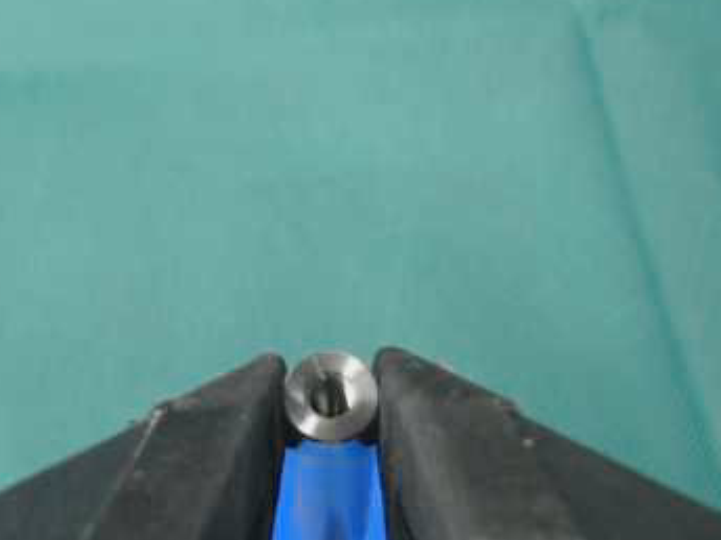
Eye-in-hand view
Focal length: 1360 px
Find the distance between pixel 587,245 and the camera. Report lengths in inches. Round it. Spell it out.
eleven inches
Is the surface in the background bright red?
No, it's teal green.
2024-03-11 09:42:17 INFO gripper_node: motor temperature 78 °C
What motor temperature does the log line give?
78 °C
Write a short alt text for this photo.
A round metal part with a hole in its middle sits between two dark gripper fingers.
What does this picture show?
Two dark gripper fingers hold a silvery ring-shaped metal part, with something bright blue below it and a green cloth-like surface behind.
